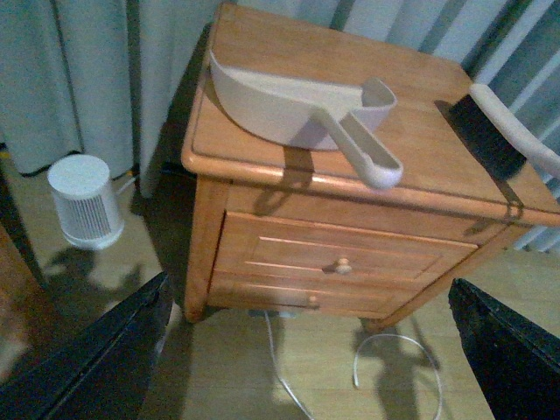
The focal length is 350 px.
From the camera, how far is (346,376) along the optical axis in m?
0.726

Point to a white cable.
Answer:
(386,335)

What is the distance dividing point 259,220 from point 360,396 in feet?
1.629

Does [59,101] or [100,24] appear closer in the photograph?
[100,24]

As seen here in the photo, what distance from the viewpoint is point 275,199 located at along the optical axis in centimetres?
39.9

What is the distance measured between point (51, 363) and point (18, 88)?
782 millimetres

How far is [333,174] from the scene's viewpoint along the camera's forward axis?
0.368 metres

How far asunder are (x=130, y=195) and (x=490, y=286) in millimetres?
992

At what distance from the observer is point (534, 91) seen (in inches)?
25.53

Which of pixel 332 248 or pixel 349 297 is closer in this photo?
pixel 332 248

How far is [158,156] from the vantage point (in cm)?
77.6

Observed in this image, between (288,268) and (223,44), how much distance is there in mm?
336

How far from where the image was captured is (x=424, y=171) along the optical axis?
1.360 ft

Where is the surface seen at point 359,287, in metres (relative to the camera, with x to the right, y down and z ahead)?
(0.131, 0.119, 0.573)

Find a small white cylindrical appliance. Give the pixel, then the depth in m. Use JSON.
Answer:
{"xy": [84, 201], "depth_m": 0.655}

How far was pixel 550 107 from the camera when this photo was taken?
0.688m

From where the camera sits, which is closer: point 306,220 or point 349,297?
point 306,220

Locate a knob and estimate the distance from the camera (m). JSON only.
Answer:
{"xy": [343, 265], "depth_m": 0.502}

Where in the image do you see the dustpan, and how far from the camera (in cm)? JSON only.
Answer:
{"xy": [289, 108], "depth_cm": 34.3}

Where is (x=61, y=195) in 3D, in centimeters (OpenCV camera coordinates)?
(-40.2, -3.6, 63.9)

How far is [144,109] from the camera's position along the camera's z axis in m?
0.689
